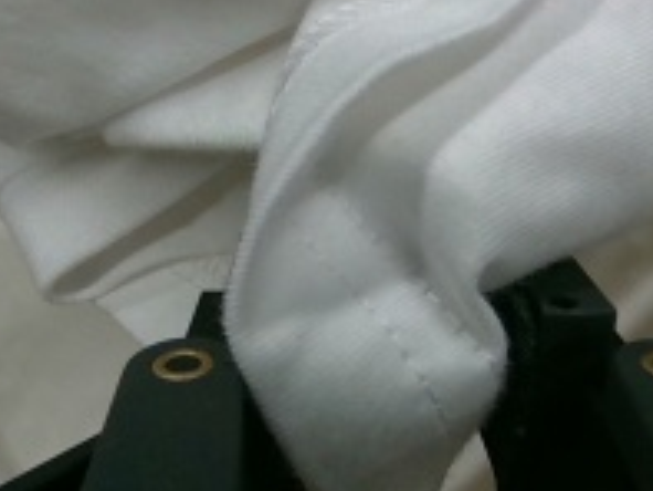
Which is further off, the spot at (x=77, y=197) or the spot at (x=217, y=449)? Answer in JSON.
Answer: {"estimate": "spot at (x=77, y=197)"}
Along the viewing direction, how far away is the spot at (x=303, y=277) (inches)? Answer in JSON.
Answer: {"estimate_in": 2.9}
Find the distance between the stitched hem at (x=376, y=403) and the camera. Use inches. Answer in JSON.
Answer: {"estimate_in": 2.9}
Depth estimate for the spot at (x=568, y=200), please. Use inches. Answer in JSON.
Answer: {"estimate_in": 3.0}
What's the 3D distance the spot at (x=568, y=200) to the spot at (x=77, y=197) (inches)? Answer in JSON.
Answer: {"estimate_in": 2.6}
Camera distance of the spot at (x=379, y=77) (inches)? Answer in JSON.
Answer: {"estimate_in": 2.9}
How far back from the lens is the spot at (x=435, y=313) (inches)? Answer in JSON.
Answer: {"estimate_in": 2.9}
